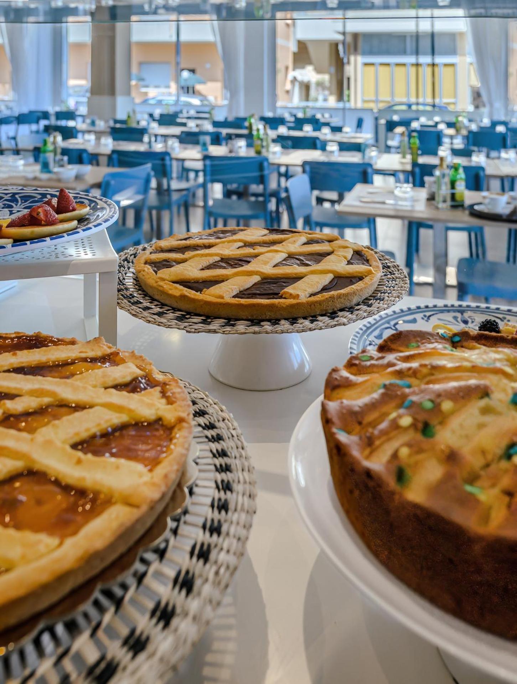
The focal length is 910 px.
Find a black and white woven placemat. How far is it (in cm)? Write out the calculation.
Location: (200, 323)
Edges: (118, 302), (403, 296)
Size in the image = √((403 − 118)² + (302 − 296)²) = 285 px
Real size ≈ 33.9 cm
Depth = focal length × real size ÷ size in the image = 910 × 33.9 ÷ 285 = 108.2 cm
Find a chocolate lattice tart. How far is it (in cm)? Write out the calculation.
Location: (258, 273)
Edges: (136, 271), (379, 273)
Size in the image = √((379 − 136)² + (273 − 271)²) = 243 px
Real size ≈ 31.4 cm
Depth = focal length × real size ÷ size in the image = 910 × 31.4 ÷ 243 = 117.6 cm
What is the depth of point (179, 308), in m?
1.106
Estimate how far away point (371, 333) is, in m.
1.106
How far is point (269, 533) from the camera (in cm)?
93.3
